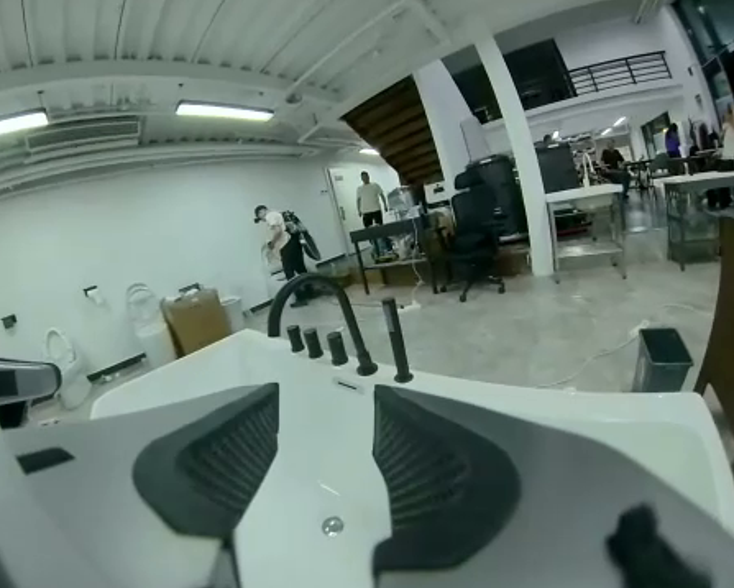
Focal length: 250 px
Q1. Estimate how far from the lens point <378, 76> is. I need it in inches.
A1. ~102.8 in

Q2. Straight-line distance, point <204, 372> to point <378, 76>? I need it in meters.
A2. ~3.769 m

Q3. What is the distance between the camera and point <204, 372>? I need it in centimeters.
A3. ~96.1 cm

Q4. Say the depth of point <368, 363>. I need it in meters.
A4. ~0.626 m

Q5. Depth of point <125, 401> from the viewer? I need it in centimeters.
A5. ~69.0 cm

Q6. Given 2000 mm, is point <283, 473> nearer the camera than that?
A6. yes

